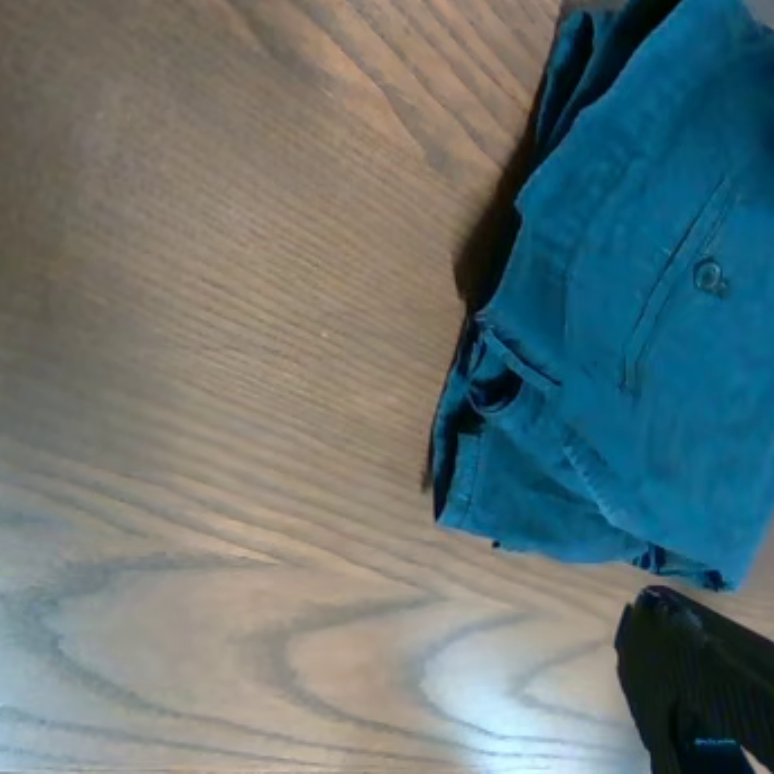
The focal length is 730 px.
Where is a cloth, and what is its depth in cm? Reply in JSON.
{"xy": [645, 346], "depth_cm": 36.5}
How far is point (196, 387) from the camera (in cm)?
27.4
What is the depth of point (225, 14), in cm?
24.7
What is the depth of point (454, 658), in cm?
39.4
